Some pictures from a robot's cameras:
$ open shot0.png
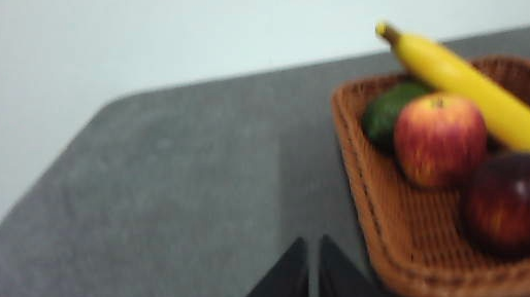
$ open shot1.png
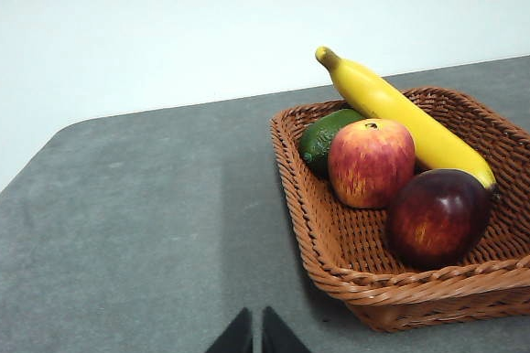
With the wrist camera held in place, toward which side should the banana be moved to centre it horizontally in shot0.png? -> Left
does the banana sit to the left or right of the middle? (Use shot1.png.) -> Right
